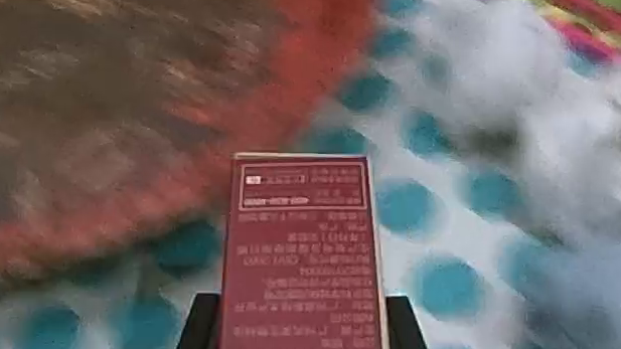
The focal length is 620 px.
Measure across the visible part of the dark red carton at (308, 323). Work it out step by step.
Physical span ≈ 2.9 cm
Endpoints: (221, 322), (386, 325)
Span in pixels = √((386 − 221)² + (325 − 322)²) = 165 px
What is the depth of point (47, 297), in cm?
19.4
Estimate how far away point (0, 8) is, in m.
0.306
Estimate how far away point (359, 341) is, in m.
0.101
